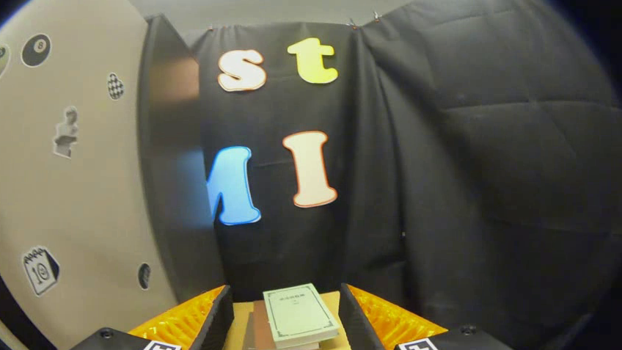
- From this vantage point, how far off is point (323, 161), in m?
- ~0.827 m.
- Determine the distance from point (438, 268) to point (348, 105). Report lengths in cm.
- ~74.4 cm.
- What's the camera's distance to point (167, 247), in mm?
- ~314 mm.
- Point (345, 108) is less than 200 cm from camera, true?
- Yes.
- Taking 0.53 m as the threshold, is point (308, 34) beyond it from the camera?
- Yes.
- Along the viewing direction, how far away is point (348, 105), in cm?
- ~86.5 cm.
